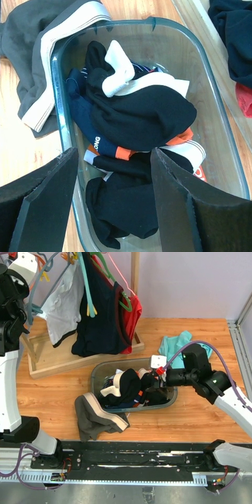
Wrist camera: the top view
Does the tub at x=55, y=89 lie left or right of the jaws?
left
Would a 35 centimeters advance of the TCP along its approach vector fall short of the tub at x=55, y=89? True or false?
False
